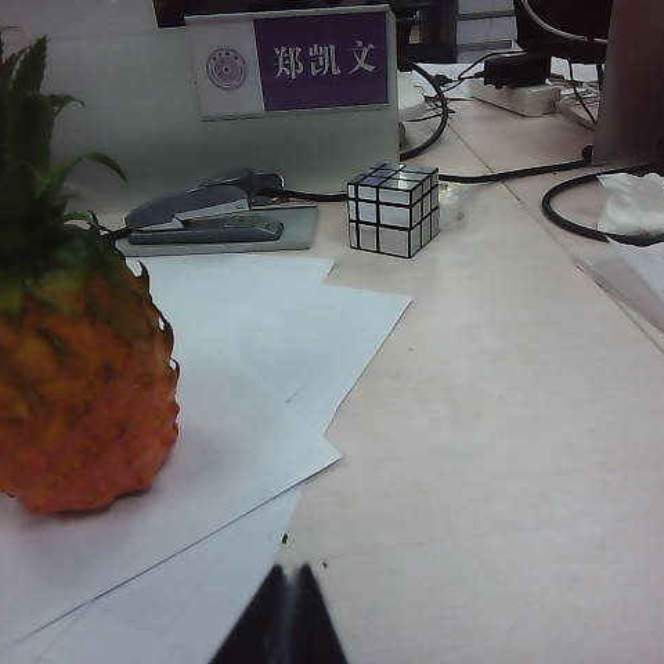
With 8 inches more along my pointing direction, would I still be short of the pineapple @ (x=38, y=375)? True or false?

false

left or right of the gripper, the pineapple @ (x=38, y=375)?

left

